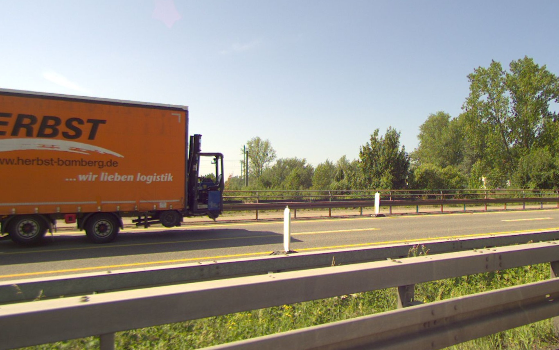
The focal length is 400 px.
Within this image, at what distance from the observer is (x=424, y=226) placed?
15.5 m

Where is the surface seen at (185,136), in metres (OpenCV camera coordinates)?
(-2.96, -1.18, 13.12)

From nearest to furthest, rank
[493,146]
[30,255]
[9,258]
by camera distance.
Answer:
[9,258] < [30,255] < [493,146]

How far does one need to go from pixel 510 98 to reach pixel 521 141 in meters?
6.88

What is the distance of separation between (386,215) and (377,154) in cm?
1347

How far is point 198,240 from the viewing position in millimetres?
12428

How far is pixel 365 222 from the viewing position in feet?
55.6

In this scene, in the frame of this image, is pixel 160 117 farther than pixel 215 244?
Yes

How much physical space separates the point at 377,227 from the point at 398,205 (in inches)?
454

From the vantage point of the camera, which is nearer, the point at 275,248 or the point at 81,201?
the point at 275,248

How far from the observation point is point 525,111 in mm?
48331

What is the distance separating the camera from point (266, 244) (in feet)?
37.7

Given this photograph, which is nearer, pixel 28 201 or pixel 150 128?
pixel 28 201

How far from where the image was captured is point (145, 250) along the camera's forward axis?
426 inches

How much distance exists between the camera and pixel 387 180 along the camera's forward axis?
103 feet

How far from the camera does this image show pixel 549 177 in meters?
40.6

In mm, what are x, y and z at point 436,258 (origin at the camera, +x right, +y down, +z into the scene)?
(2603, 1330, 6519)

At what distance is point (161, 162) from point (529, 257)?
11109mm

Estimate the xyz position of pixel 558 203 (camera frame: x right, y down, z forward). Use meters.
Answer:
(21.09, 2.06, 28.89)

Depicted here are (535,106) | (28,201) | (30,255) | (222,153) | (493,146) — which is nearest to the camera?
(30,255)

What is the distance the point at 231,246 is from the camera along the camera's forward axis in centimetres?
1134

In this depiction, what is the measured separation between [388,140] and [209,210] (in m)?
22.1

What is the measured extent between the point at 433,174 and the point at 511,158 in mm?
29731
